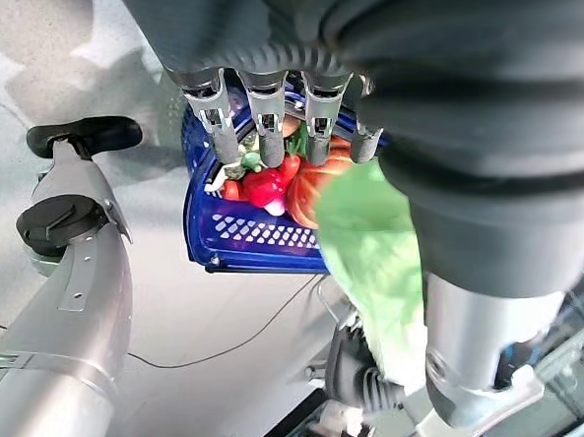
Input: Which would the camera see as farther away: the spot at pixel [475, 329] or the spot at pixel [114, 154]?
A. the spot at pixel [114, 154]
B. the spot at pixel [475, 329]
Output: A.
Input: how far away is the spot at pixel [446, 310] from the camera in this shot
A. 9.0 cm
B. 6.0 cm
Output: A.
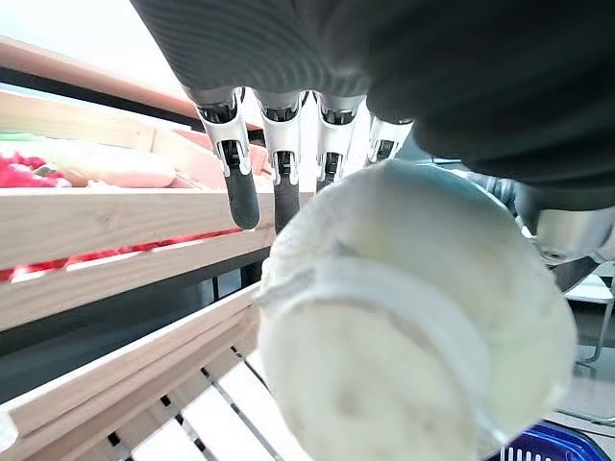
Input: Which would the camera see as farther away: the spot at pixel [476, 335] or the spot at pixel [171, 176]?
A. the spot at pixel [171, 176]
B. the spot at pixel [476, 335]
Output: A.
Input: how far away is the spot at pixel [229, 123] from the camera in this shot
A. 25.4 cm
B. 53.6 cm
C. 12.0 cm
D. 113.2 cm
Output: C.
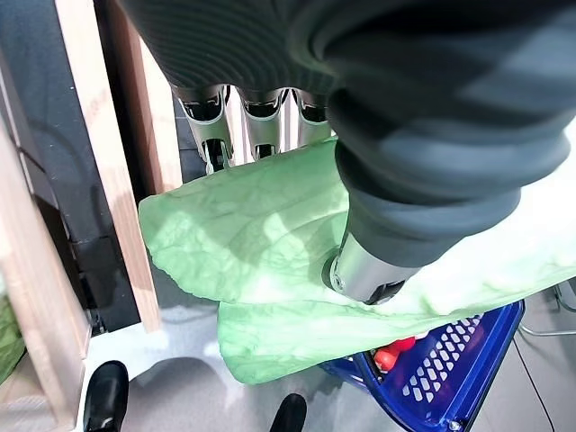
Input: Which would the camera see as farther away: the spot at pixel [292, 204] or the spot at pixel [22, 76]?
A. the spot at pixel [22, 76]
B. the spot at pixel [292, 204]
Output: A.
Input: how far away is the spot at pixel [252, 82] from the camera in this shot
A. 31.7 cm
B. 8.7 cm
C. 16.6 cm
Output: B.
